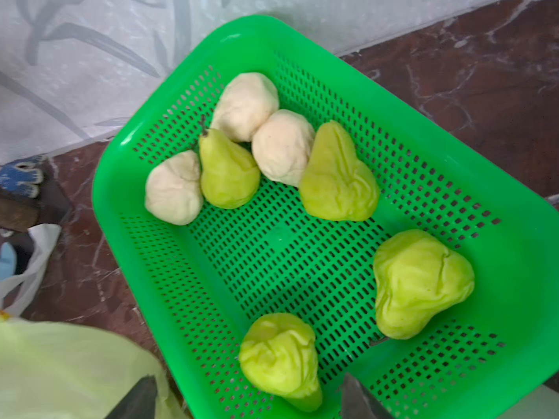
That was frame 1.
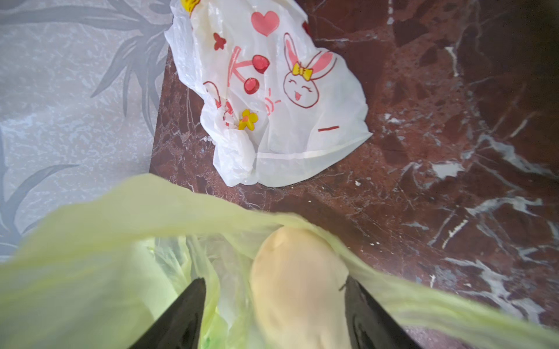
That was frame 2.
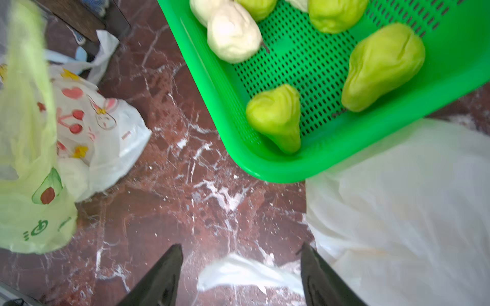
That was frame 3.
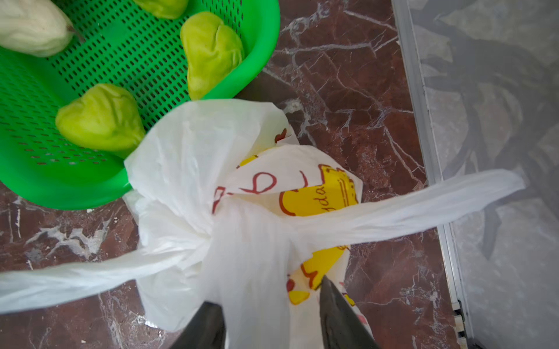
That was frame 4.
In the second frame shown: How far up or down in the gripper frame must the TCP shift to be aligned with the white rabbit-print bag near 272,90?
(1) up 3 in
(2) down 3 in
1
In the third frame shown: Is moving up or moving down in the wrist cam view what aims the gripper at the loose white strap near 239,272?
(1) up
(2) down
2
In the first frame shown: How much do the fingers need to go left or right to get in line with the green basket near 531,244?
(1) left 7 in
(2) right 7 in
2
